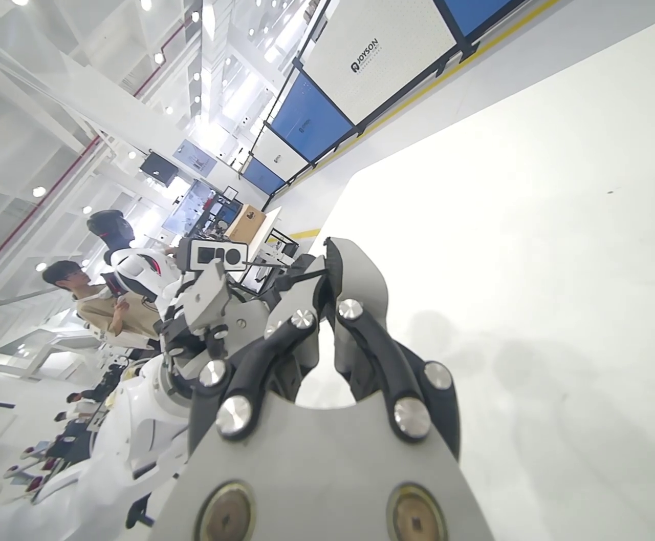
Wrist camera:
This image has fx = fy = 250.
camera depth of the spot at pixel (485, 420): 185 mm.
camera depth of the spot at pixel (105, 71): 3220 mm.
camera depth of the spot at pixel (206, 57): 4137 mm.
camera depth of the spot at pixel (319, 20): 2090 mm.
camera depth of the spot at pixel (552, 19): 1286 mm.
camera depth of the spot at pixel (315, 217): 2533 mm.
